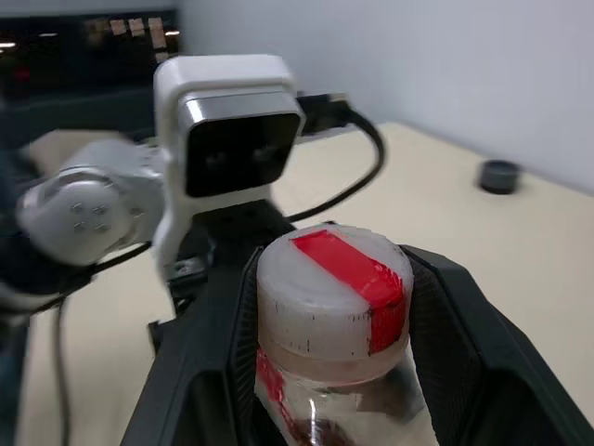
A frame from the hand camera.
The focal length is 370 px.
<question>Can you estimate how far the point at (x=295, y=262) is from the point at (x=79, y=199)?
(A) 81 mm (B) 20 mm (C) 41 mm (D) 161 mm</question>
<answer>D</answer>
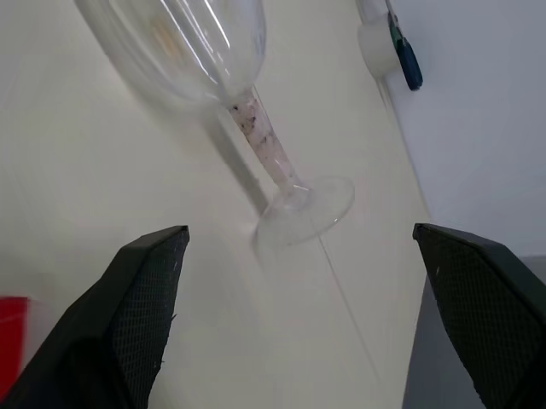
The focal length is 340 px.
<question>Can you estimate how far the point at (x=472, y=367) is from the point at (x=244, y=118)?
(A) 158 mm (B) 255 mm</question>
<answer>A</answer>
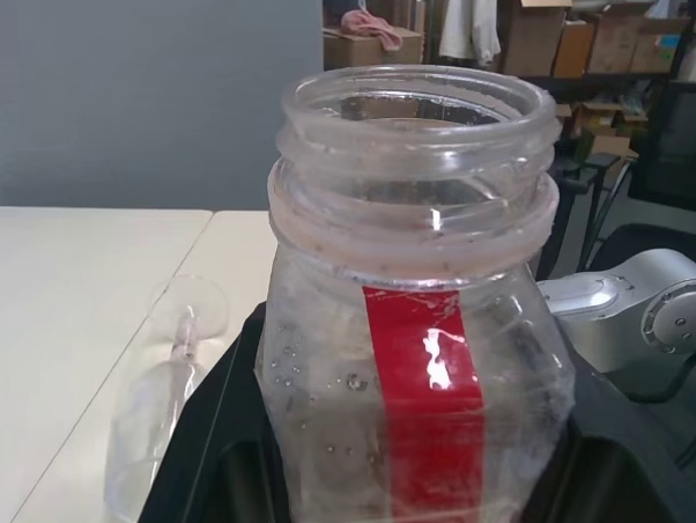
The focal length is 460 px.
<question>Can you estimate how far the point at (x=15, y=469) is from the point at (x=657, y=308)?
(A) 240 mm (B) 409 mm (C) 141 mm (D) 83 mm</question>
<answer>B</answer>
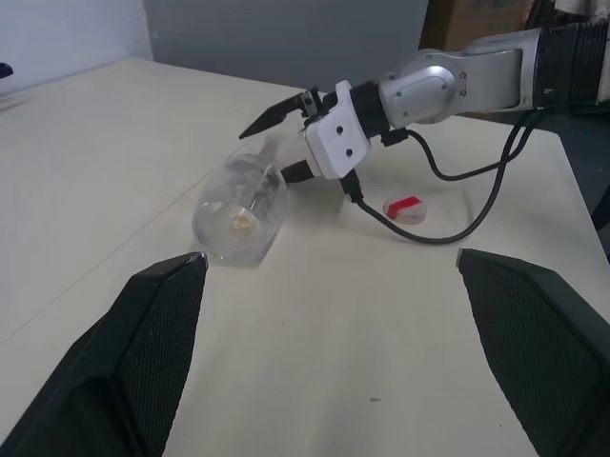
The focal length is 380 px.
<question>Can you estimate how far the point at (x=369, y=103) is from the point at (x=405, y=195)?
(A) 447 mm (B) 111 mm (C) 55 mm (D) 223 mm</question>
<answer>B</answer>
